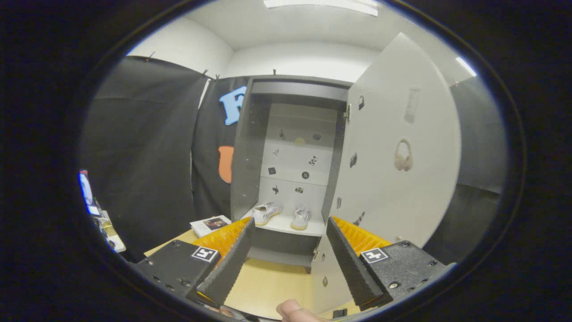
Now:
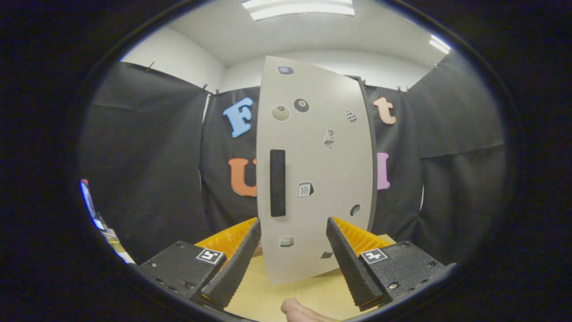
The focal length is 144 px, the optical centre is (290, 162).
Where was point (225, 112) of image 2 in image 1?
[221, 99]
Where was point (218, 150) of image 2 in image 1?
[210, 136]
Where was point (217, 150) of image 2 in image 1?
[210, 136]
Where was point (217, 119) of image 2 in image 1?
[213, 105]
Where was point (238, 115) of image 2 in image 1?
[233, 103]
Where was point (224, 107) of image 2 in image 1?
[221, 94]
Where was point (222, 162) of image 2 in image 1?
[213, 148]
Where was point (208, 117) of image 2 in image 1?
[204, 103]
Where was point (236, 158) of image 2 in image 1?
[226, 146]
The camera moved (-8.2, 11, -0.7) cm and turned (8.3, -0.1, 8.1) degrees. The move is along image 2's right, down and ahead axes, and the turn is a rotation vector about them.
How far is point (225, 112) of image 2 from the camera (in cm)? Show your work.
Match in image 1: (221, 99)
Lens distortion: too large to triangulate
Depth ~ 104.5 cm
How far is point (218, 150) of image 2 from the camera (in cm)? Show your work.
Match in image 1: (210, 136)
Lens distortion: too large to triangulate
Depth ~ 100.4 cm
